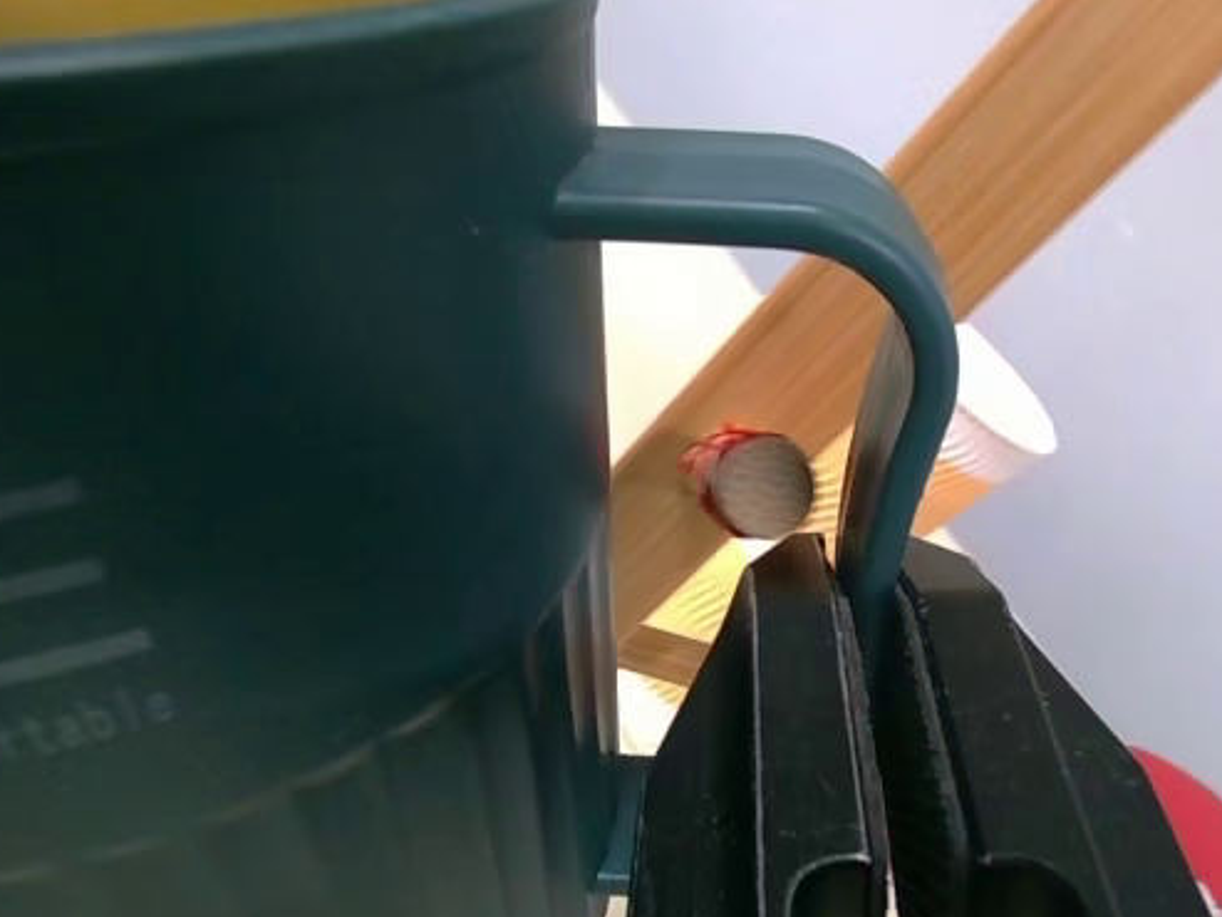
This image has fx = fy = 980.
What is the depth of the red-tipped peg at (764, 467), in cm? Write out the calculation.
Actual size ≈ 1.8 cm
Edges: (713, 519), (792, 440)
Size in the image = √((792 - 713)² + (519 - 440)²) = 112 px
Depth = focal length × actual size / size in the image = 980 × 1.8 / 112 = 15.8 cm
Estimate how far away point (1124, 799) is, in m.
0.062
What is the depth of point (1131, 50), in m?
0.122
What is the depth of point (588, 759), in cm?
10.1
